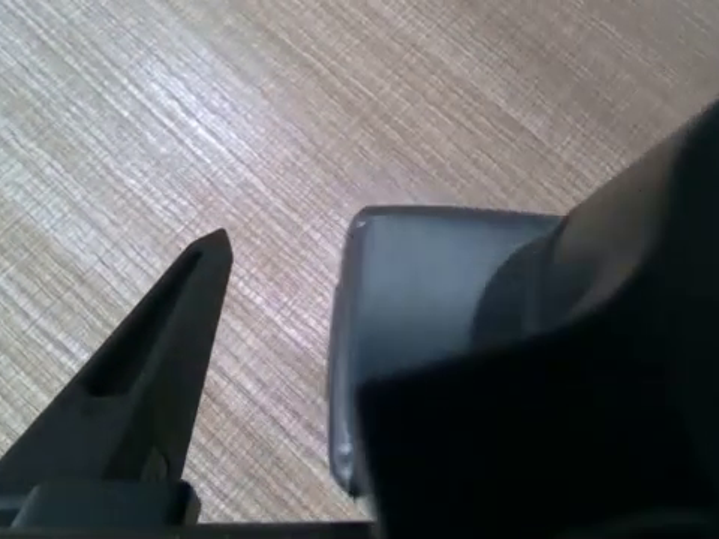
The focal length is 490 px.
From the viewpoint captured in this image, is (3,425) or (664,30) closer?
(3,425)

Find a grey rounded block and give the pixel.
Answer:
(438, 330)

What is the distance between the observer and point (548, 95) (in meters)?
0.176

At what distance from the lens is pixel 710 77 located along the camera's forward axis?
7.31 inches

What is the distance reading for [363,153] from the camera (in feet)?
0.532

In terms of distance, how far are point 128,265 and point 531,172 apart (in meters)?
0.133

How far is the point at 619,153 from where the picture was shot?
172 millimetres

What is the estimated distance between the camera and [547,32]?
0.183m

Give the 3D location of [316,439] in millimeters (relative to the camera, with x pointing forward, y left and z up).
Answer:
(139, 12, -48)

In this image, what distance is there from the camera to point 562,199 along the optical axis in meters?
0.165

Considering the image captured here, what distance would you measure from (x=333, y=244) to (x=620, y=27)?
0.146 m

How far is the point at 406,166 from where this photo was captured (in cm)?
16.2

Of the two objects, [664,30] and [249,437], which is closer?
[249,437]

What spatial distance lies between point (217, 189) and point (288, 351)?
5.5cm

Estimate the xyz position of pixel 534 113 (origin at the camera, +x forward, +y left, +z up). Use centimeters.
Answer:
(17.3, -6.3, 5.6)

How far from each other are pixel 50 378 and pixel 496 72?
0.174 meters

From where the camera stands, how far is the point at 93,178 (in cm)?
15.1
